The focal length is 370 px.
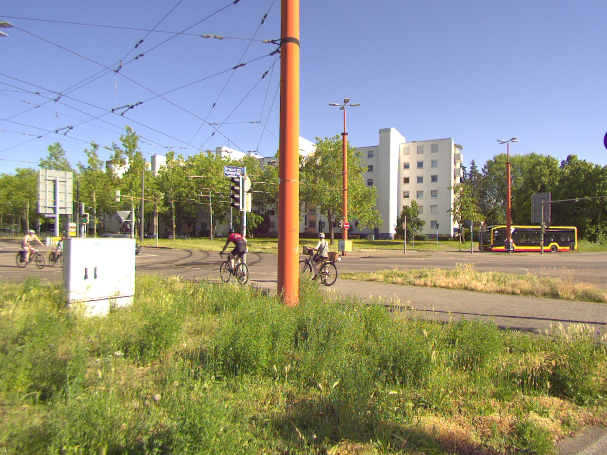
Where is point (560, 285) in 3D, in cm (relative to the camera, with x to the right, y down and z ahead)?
(680, 148, 978)

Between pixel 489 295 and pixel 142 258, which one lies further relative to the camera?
pixel 142 258

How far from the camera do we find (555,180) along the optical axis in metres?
62.3

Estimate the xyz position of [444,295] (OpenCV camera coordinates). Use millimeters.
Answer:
(3537, 1637, 9284)

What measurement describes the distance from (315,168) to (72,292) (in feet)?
163

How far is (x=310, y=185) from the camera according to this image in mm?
53091

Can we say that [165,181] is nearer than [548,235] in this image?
No

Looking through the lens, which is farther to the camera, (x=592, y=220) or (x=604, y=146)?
(x=592, y=220)

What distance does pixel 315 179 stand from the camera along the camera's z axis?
169 ft

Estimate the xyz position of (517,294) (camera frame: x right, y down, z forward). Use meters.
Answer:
(5.52, 1.66, 9.53)

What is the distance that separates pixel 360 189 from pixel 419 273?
140ft

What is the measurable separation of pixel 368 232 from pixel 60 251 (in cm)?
6239

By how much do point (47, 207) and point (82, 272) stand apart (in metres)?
28.1

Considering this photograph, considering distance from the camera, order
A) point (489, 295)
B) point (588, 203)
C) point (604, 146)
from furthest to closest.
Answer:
1. point (588, 203)
2. point (489, 295)
3. point (604, 146)

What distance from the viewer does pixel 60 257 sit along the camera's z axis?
671cm

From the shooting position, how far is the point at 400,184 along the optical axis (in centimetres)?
7336

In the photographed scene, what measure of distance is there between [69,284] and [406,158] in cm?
7198

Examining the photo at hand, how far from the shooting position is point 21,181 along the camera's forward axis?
6150 cm

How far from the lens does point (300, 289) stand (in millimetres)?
7586

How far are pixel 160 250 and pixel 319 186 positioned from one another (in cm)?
2663

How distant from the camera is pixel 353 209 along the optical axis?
5309 cm

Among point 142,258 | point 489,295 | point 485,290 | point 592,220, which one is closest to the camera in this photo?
point 489,295

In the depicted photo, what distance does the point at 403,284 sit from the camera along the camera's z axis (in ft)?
37.2
